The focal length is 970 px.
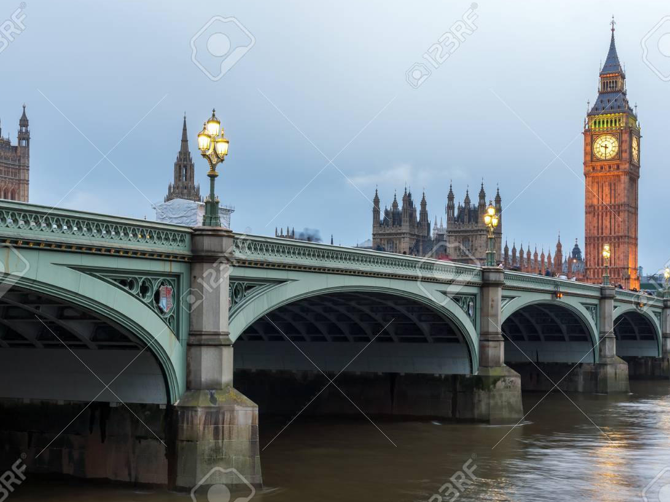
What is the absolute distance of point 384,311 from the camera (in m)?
40.0

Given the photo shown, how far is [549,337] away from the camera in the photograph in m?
63.2

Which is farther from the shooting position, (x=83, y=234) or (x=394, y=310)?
(x=394, y=310)

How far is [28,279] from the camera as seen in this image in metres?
19.2

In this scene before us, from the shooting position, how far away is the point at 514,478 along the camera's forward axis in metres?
28.5

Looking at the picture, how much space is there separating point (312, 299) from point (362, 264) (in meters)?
4.01

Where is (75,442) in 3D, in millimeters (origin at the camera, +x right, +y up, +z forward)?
(-6797, -5034, 25450)

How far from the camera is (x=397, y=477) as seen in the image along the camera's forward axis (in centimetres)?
2854

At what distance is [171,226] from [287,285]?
200 inches

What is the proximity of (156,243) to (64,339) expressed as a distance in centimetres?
489

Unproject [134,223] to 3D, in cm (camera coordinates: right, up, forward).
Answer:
(-455, 62, 2199)

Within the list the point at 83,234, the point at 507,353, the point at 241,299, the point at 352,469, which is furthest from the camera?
the point at 507,353

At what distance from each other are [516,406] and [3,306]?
24.1 meters

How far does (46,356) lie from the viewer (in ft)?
86.1

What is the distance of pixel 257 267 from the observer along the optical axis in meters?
25.7

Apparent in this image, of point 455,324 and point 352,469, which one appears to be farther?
point 455,324

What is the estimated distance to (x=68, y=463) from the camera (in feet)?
84.3

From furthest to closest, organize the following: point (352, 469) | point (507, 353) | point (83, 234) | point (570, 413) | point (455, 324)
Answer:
point (507, 353)
point (570, 413)
point (455, 324)
point (352, 469)
point (83, 234)

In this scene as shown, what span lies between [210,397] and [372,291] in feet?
35.9

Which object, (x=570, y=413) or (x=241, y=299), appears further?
(x=570, y=413)

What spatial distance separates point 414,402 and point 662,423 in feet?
38.1

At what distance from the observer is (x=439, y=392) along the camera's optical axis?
42131 mm

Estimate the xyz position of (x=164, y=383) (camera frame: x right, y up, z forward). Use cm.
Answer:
(-409, -318, 2332)
